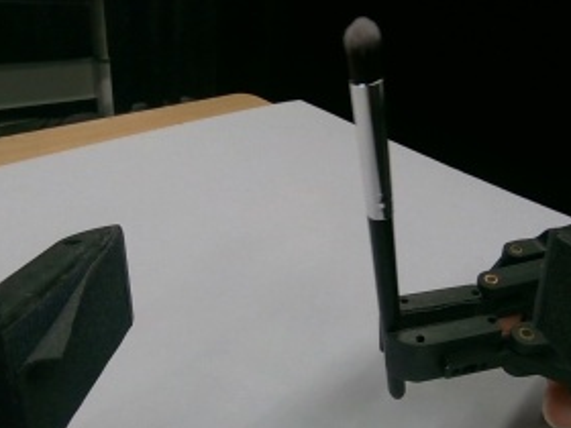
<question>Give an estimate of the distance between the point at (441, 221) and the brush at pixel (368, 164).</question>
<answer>The distance is about 30.1 centimeters.</answer>
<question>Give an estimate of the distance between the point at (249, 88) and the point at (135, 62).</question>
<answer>The distance is about 53.0 centimeters.</answer>
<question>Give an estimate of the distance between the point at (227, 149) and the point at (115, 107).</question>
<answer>The distance is about 143.8 centimeters.</answer>
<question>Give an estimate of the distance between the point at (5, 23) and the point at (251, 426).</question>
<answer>The distance is about 163.3 centimeters.</answer>
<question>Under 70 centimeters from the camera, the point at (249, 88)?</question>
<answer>No.</answer>
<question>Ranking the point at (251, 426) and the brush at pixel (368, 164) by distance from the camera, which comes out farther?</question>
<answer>The point at (251, 426), by depth.</answer>
